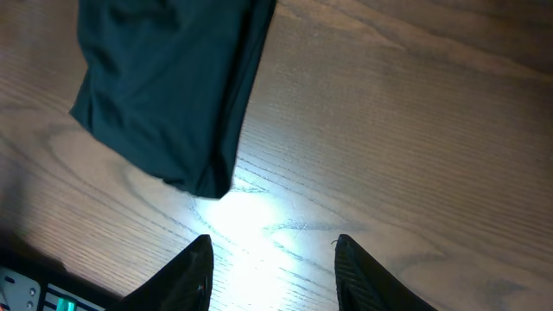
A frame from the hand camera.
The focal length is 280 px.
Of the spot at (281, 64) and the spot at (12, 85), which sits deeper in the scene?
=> the spot at (12, 85)
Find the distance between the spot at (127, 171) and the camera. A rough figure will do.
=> 34 cm
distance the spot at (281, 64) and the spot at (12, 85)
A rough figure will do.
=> 34 cm
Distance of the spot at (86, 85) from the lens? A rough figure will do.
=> 33 cm
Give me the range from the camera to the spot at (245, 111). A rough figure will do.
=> 30 cm
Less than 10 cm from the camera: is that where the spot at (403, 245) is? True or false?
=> false
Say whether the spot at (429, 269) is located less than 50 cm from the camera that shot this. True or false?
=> true
